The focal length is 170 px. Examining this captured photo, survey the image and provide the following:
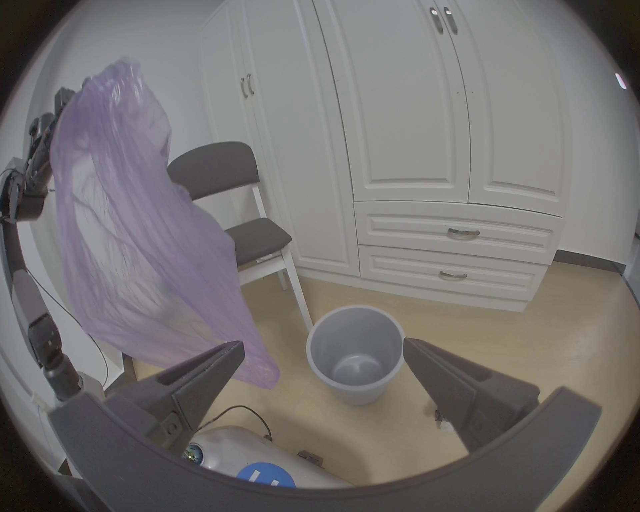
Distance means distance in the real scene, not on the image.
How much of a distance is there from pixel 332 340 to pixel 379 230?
431 millimetres

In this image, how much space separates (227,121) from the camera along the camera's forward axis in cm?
69.6

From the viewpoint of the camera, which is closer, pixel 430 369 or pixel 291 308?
pixel 430 369

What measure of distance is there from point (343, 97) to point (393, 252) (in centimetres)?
59.5

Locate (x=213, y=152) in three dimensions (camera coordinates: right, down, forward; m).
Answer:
(-0.431, -0.421, 0.564)

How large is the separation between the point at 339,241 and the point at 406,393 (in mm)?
629

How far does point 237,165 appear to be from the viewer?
2.029ft

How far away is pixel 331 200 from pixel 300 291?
0.380 m

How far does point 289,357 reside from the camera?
59.5 centimetres

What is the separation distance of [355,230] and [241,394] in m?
0.762

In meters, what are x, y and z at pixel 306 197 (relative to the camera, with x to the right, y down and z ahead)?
(-0.061, -0.256, 0.731)

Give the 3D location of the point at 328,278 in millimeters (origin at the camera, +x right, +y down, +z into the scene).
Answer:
(47, 123, 941)

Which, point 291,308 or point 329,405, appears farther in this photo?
point 291,308

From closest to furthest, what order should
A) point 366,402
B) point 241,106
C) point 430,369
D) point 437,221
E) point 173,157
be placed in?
1. point 430,369
2. point 366,402
3. point 437,221
4. point 241,106
5. point 173,157

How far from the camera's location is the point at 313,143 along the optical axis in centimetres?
58.4

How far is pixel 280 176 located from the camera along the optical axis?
2.421 ft

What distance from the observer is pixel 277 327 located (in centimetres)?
73.5

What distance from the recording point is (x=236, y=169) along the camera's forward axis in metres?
0.621

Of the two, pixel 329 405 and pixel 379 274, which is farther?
pixel 379 274

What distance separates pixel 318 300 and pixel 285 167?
2.110ft

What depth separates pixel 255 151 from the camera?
722mm

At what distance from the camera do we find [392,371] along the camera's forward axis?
0.926 ft

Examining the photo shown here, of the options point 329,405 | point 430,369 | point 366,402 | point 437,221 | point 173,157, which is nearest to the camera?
point 430,369
